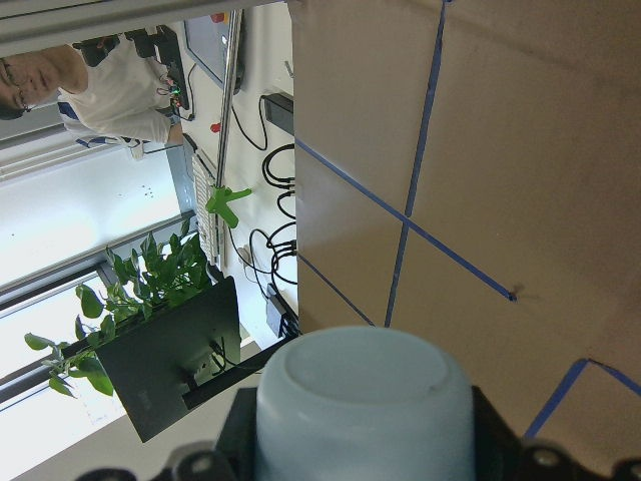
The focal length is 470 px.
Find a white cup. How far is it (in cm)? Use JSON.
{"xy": [362, 403], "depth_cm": 10.7}
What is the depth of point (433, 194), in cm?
51.9
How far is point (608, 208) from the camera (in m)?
0.368
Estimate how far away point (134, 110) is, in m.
1.506
